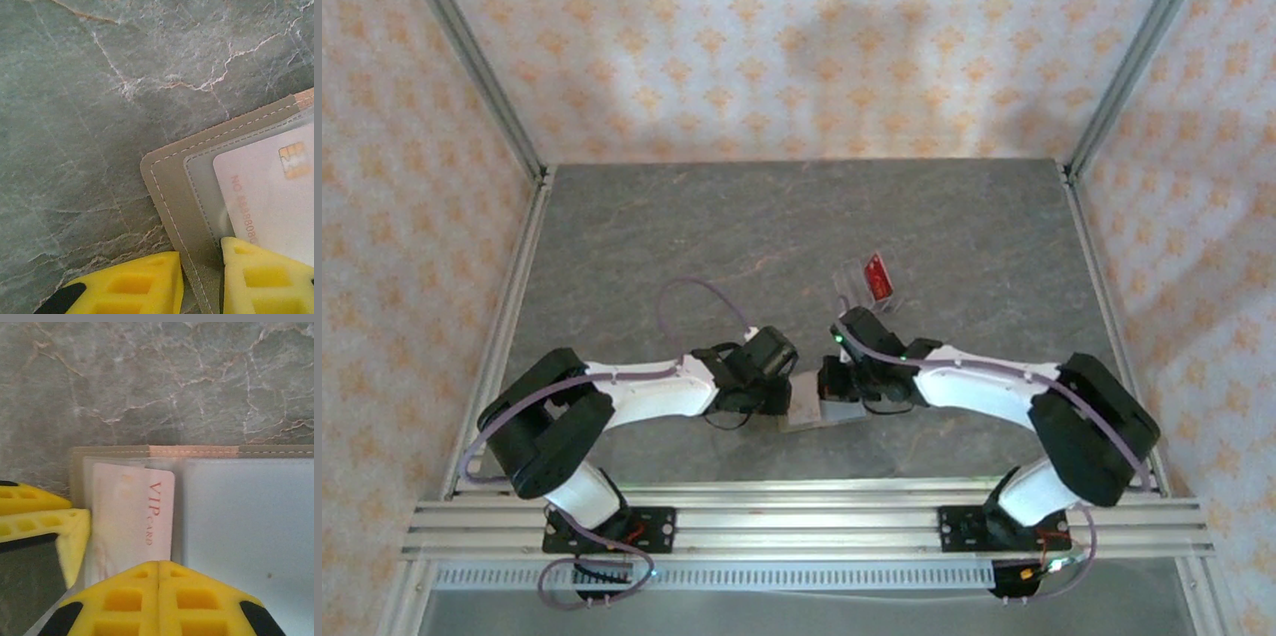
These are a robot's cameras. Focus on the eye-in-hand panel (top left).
Q: I need the approach-axis distance from the fingertips to the chip at (293,158). Tell me briefly.
A: About 0.5 inches.
Q: Along the hand's up/down axis, how far is the chip at (293,158) from the gripper's pointing line? Tell me briefly.
A: Shift 1.2 inches up to line up.
Q: Determine whether the chip at (293,158) is positioned to the right of the gripper in the frame.
A: yep
